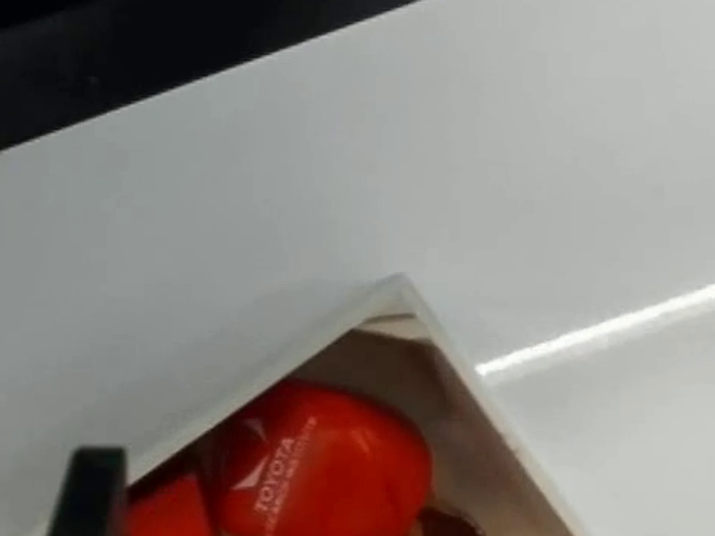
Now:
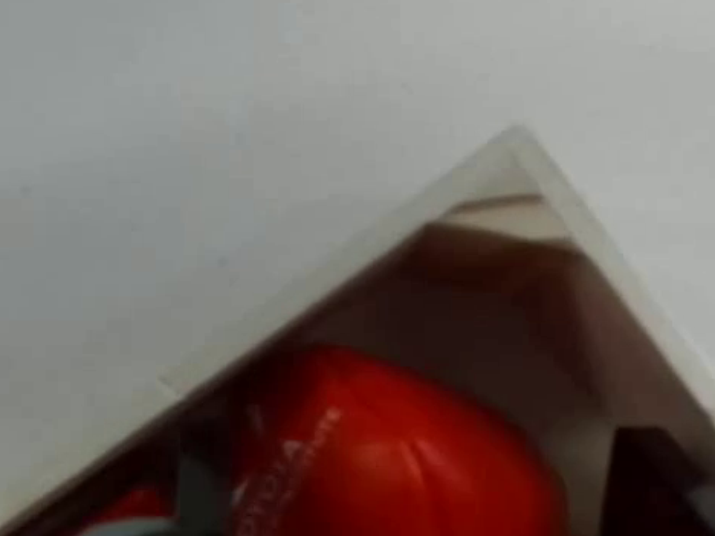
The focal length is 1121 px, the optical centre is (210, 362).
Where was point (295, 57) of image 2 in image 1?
[273, 207]
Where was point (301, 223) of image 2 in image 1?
[284, 314]
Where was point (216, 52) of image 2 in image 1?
[221, 207]
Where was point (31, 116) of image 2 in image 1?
[104, 255]
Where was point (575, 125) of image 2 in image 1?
[450, 243]
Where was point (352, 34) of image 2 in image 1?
[307, 191]
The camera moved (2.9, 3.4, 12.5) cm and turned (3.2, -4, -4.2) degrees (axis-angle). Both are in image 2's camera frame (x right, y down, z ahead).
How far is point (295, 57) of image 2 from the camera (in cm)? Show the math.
Match in image 1: (273, 207)
Lens distortion: small
Corrected for the turn = (273, 207) rotated by (-3.2, 4, 4.2) degrees = (360, 277)
Disparity in y = 277 - 57 = 220 px
Pixels from centre = 277 - 362 = -85 px
Depth = (focal length · move down - pixels from centre · move ahead) / disparity = (1121 · 3.4 - (-85) · 12.5) / 220 = (3811.4 - (-1062.5)) / 220 = 4873.9 / 220 = 22.2 cm
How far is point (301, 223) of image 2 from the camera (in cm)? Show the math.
Match in image 1: (284, 314)
Lens distortion: small
Corrected for the turn = (284, 314) rotated by (-3.2, 4, 4.2) degrees = (364, 385)
Disparity in y = 385 - 223 = 162 px
Pixels from centre = 385 - 362 = 23 px
Depth = (focal length · move down - pixels from centre · move ahead) / disparity = (1121 · 3.4 - 23 · 12.5) / 162 = (3811.4 - 287.5) / 162 = 3523.9 / 162 = 21.8 cm
